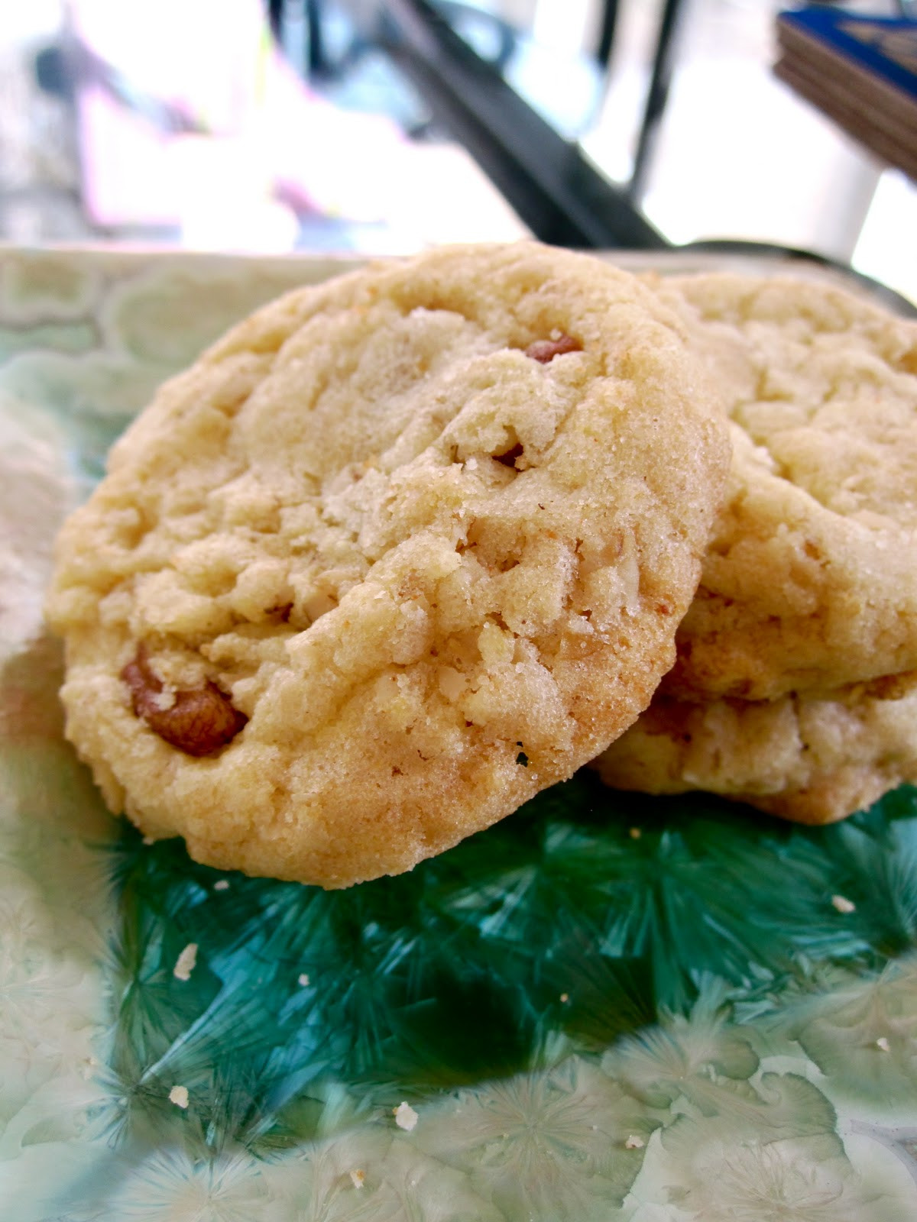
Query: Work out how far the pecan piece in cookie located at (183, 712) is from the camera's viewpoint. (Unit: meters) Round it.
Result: ~0.13 meters
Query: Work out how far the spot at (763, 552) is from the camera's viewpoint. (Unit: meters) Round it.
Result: ~0.14 meters
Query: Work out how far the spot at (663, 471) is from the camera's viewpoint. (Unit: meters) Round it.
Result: ~0.13 meters
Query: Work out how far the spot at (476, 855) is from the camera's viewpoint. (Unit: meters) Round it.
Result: ~0.15 meters
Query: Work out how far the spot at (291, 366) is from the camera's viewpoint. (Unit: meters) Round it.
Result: ~0.15 meters
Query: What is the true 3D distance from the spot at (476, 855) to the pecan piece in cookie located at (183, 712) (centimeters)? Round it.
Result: ~3 centimeters
